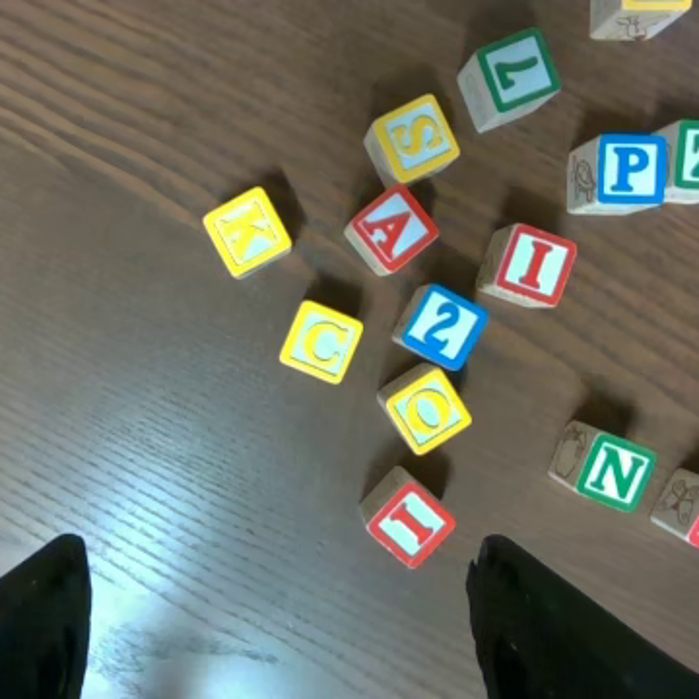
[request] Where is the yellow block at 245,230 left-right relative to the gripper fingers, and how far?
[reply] 1.2 centimetres to the left.
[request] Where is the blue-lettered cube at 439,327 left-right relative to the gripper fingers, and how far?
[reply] 7.3 centimetres to the right.
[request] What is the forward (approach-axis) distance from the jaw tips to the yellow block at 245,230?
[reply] 20.0 centimetres.
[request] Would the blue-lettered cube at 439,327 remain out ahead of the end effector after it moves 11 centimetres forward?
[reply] Yes.
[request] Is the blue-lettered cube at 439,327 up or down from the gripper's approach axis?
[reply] Down.
